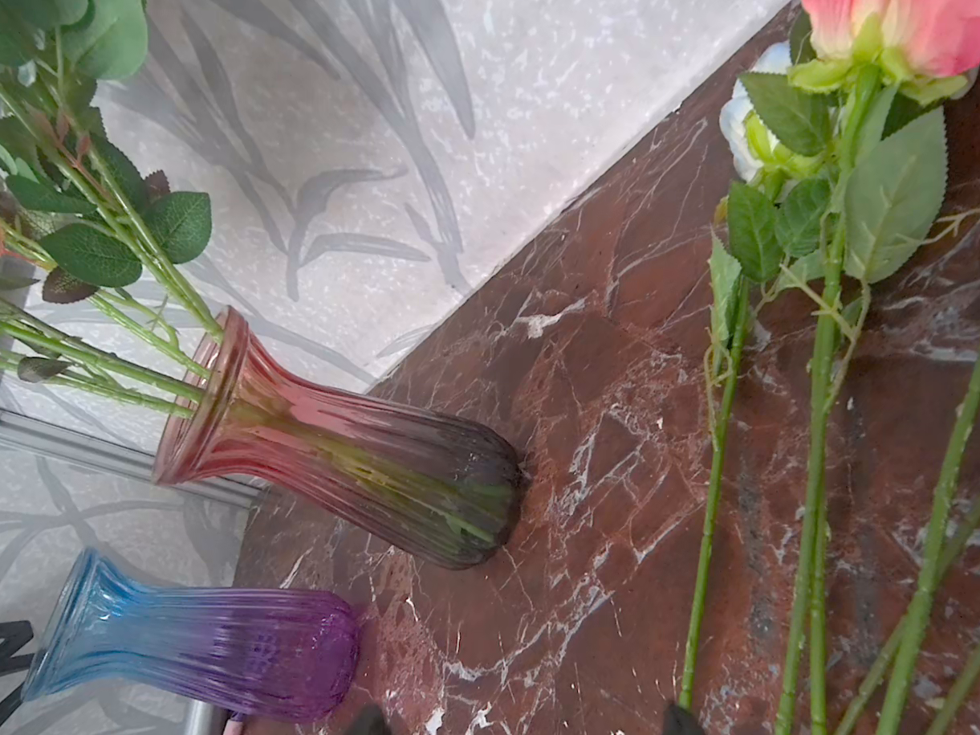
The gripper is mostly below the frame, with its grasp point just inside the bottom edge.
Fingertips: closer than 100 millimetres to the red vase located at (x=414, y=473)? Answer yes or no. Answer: no
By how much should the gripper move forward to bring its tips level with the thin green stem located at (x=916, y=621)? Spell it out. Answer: seventy-two millimetres
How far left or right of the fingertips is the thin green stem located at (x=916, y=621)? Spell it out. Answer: right: one hundred thirty-three millimetres
